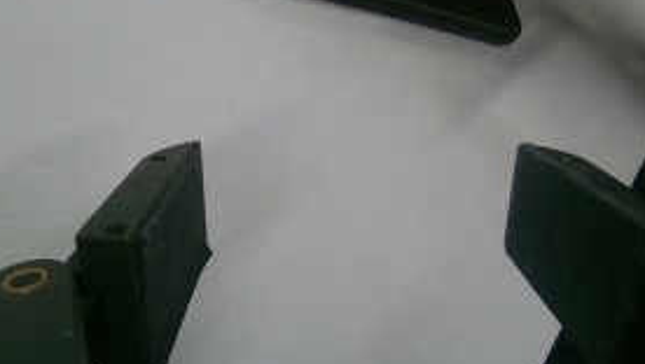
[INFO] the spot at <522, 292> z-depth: 8.0 in
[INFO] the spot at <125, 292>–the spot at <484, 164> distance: 7.3 in
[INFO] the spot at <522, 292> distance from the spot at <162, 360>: 6.5 in
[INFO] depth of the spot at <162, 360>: 2.9 in
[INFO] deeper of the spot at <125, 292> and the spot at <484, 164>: The spot at <484, 164>
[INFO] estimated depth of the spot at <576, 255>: 3.4 in
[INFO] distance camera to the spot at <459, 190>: 8.2 in
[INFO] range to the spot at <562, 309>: 3.6 in
